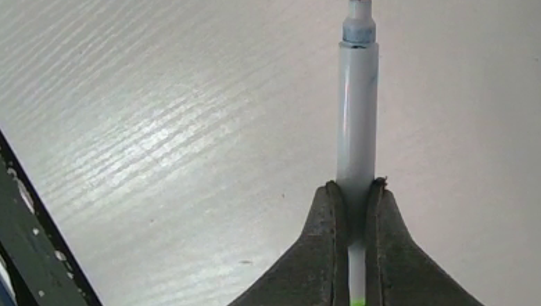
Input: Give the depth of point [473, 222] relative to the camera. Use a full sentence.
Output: Point [473, 222] sits 197 mm from the camera.
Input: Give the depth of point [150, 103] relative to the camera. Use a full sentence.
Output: Point [150, 103] sits 256 mm from the camera.
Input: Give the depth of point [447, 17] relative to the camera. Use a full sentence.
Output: Point [447, 17] sits 179 mm from the camera.
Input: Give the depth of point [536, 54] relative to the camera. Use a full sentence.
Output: Point [536, 54] sits 168 mm from the camera.
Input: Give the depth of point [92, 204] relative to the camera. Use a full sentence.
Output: Point [92, 204] sits 297 mm from the camera.
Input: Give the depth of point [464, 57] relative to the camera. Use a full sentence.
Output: Point [464, 57] sits 180 mm from the camera.
